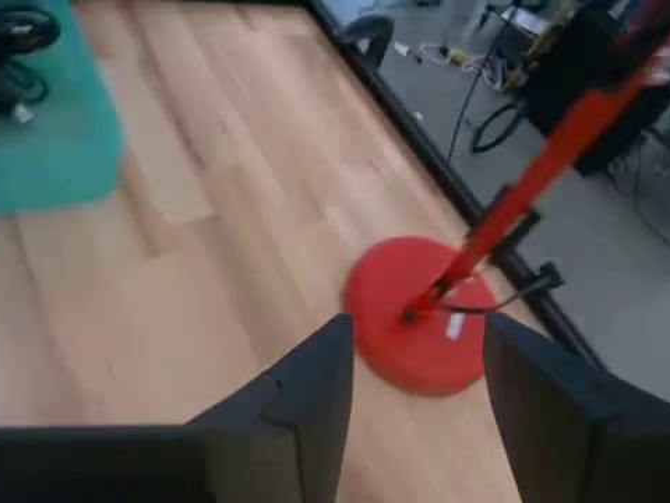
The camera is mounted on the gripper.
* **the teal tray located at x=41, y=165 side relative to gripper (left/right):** left
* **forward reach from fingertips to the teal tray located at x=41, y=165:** 8.1 in
